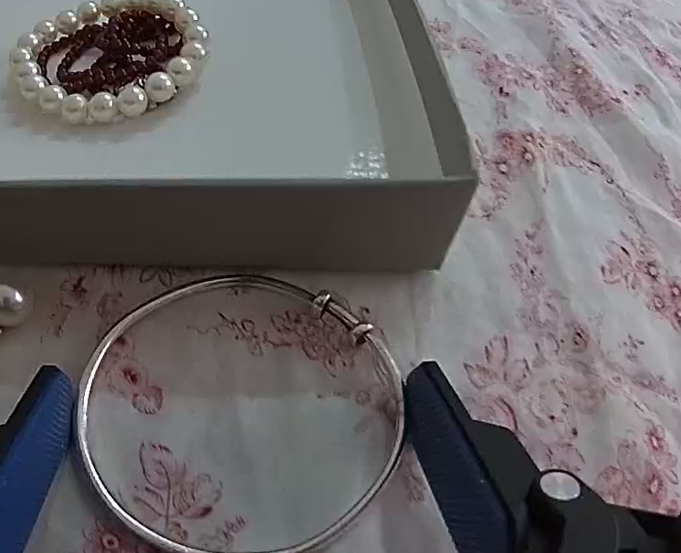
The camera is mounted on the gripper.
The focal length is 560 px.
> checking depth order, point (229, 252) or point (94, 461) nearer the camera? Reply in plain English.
Looks like point (94, 461).
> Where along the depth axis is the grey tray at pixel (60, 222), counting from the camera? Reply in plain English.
It's 11.4 cm away.
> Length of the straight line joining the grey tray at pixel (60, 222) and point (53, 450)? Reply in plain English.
About 5.1 cm apart.
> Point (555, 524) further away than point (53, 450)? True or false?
False.
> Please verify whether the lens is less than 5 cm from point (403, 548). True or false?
False.
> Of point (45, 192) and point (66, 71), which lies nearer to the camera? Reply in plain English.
Point (45, 192) is the nearer one.
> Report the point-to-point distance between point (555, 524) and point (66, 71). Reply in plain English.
Around 18.9 cm.
